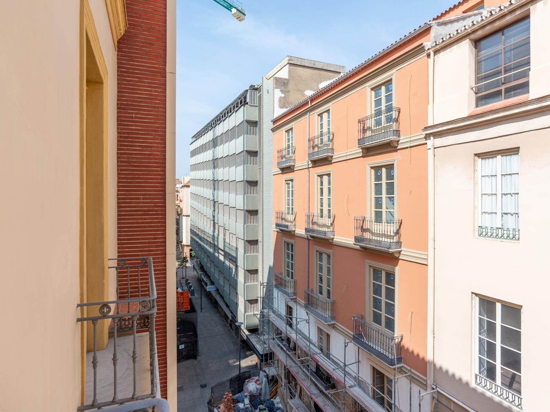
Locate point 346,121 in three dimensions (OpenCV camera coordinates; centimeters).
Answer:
(280, -335, 1342)

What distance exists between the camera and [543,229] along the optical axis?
272 inches

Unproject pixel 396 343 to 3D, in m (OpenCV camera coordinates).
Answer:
(3.76, 4.25, 10.55)

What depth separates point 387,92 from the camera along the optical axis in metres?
11.4

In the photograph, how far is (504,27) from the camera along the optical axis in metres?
7.98

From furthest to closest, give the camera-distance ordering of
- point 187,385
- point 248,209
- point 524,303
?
point 248,209, point 187,385, point 524,303

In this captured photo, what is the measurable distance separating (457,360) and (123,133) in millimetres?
9474

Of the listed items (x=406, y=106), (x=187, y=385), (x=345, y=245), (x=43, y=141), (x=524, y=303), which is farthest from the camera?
(x=187, y=385)

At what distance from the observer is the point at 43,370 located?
1.88 metres

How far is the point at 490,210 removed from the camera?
316 inches

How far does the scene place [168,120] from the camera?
691cm

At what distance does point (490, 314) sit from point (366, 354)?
17.2ft

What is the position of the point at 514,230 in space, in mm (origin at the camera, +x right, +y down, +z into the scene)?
(5269, 531, 7496)

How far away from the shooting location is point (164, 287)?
6.74m

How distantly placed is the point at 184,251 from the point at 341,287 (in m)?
42.0

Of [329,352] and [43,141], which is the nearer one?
[43,141]

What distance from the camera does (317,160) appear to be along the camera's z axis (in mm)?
15531

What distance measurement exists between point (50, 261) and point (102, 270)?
260cm

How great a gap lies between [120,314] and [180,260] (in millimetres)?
42013

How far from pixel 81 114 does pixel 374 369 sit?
12.1m

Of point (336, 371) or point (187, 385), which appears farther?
point (187, 385)

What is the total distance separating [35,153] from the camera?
5.91 ft
